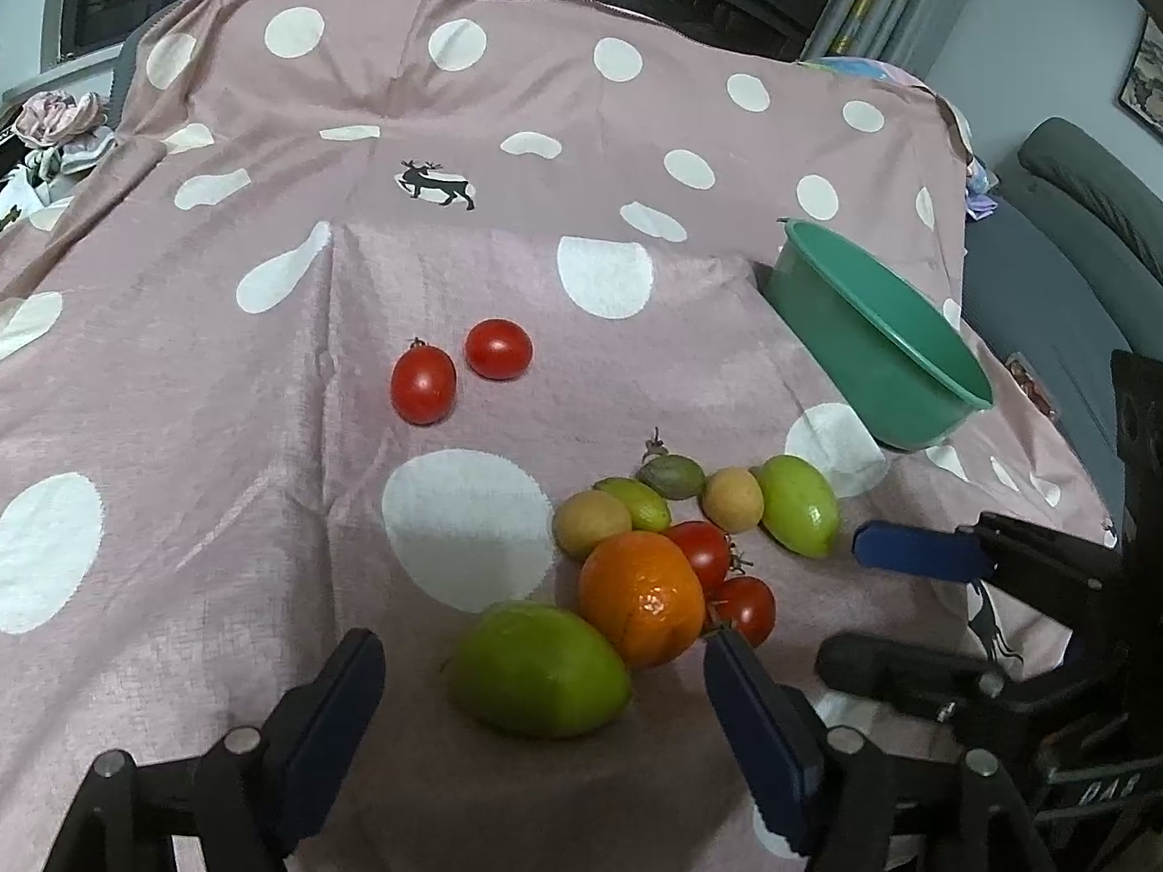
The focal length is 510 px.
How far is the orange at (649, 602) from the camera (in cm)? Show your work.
Real span ≈ 4.2 cm
Opposite edges: (597, 545), (689, 646)
Span in pixels = √((689 − 597)² + (646 − 545)²) = 137 px
Depth = focal length × real span / span in pixels = 510 × 4.2 / 137 = 15.6 cm
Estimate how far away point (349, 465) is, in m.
0.169
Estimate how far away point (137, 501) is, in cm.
14.7
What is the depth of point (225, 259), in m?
0.234
